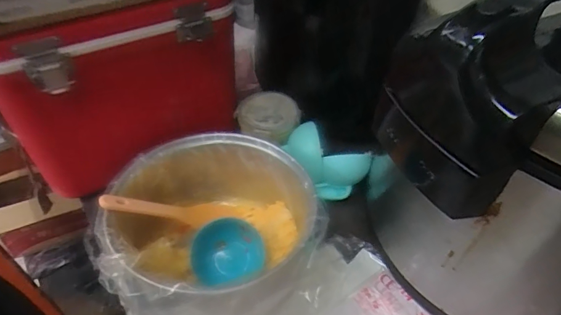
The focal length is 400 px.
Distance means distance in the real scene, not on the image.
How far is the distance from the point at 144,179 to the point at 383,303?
34.8 centimetres

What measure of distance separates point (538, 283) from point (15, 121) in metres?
0.635

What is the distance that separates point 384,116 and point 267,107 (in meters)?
0.269

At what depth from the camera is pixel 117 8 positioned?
47.1cm

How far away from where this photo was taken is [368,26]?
1.958 feet

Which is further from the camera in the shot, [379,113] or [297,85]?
[297,85]

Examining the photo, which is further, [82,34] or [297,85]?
[297,85]

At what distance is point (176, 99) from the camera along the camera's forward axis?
58.8cm

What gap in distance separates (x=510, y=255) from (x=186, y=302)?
350 millimetres

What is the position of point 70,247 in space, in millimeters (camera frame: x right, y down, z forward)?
(-749, 320, 1416)

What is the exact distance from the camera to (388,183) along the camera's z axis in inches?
21.75

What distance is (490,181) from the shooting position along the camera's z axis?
311 mm

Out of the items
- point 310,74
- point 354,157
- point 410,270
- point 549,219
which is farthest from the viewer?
point 310,74

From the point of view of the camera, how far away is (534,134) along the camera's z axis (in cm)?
27.7

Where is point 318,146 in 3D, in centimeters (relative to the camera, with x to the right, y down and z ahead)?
(5.6, -1.7, 58.8)

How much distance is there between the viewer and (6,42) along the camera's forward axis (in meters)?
0.428

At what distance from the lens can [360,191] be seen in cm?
61.8

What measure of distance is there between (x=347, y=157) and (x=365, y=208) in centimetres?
8.8

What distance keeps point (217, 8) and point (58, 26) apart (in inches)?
7.60

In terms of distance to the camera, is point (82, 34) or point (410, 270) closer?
point (82, 34)

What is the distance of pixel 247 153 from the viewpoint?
1.800 feet

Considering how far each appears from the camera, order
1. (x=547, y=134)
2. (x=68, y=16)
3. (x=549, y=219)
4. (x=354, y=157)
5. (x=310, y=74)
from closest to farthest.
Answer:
(x=547, y=134), (x=549, y=219), (x=68, y=16), (x=354, y=157), (x=310, y=74)

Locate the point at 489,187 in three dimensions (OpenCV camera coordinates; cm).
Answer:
(16.7, 2.4, 31.7)
